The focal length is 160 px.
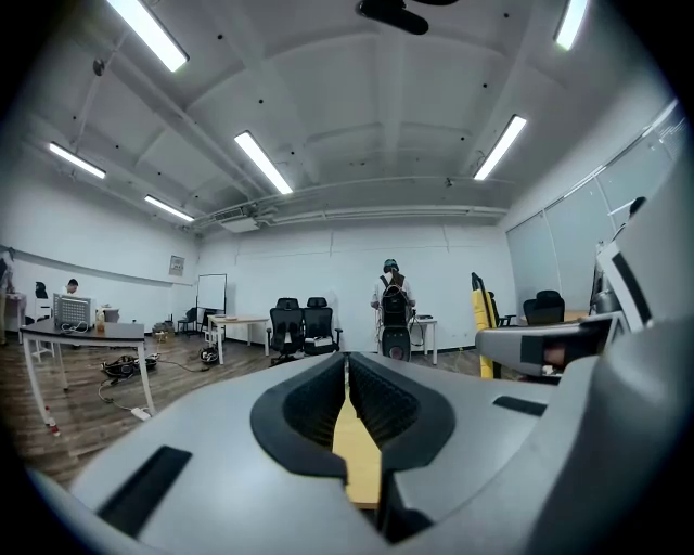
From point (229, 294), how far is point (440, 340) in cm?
462.9

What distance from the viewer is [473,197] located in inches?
113.00

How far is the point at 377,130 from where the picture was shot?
2.017 meters

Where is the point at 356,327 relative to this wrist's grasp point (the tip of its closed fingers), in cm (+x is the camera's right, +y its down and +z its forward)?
(18.0, 91.8, 276.9)

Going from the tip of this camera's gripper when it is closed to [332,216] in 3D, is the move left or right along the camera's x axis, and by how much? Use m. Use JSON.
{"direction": "left", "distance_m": 0.251}

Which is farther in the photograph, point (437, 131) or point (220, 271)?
point (220, 271)

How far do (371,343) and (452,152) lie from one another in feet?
12.560

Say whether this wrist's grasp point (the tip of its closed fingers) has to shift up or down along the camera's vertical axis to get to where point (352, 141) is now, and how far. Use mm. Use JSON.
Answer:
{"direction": "up", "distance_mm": 2190}

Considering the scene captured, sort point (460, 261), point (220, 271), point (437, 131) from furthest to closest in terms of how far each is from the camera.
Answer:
point (220, 271)
point (460, 261)
point (437, 131)

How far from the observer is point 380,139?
85.71 inches

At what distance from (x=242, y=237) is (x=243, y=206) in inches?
42.44

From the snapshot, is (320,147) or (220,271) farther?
(220,271)

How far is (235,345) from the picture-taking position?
2.969 m

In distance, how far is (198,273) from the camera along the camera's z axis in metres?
3.713

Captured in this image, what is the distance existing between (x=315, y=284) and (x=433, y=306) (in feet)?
7.363

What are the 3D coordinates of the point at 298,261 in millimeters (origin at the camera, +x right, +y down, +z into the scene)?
(-957, -254, 3270)

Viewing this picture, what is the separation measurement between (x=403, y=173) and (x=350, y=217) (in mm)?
1513

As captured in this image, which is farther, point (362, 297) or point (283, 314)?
point (362, 297)

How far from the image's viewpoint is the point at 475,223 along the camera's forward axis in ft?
9.467

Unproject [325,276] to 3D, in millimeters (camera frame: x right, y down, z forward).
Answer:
(-382, 53, 3125)

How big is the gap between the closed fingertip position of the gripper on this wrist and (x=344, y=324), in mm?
2941

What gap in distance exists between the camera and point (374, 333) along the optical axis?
281.9 cm

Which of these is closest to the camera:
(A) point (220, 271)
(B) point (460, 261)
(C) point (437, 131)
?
(C) point (437, 131)

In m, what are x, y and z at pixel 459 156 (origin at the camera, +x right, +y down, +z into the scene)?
(2.156, -2.242, 2.359)

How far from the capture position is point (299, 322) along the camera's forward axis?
2210mm

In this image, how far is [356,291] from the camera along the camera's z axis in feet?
9.810

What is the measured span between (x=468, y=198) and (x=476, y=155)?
934 millimetres
